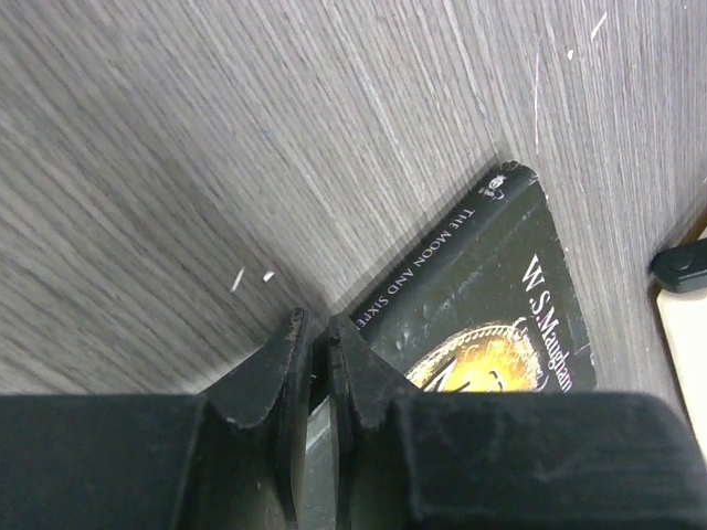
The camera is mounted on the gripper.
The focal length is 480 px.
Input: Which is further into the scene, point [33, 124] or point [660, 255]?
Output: Point [660, 255] sits farther back.
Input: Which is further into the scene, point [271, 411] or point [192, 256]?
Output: Point [192, 256] sits farther back.
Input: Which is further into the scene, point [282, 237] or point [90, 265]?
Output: Point [282, 237] sits farther back.
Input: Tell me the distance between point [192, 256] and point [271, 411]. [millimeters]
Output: 63 mm or so.
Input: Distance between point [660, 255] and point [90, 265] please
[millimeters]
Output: Roughly 297 mm.
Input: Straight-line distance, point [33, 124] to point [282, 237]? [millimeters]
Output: Roughly 66 mm in a straight line.
